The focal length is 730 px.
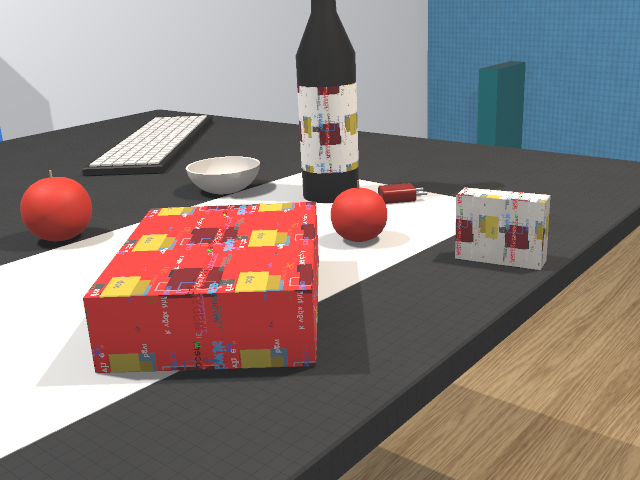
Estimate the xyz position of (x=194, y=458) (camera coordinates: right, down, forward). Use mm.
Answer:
(-78, 136, 454)

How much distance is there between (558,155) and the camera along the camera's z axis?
114.2cm

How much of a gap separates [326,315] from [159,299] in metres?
0.162

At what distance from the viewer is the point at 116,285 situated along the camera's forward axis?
1.818 ft

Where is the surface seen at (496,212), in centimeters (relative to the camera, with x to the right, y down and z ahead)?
(17.1, -2.7, 71.4)

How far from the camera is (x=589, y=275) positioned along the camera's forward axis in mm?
2738

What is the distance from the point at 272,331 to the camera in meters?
0.544

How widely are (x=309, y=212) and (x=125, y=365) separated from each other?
0.238 meters

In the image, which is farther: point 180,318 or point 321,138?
point 321,138

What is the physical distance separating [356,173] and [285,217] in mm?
287

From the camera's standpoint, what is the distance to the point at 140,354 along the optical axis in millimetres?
552

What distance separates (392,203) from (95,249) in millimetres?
371

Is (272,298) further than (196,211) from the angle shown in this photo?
No

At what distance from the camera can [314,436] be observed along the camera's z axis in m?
0.470

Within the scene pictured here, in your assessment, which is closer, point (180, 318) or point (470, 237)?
point (180, 318)

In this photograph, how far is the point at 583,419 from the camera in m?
1.873

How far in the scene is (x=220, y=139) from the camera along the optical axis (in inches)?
54.43

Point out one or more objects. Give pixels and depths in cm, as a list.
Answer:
- bowl (225, 180): 98.5 cm
- keyboard (150, 147): 126.2 cm
- charger (399, 193): 93.3 cm
- box (502, 227): 71.6 cm
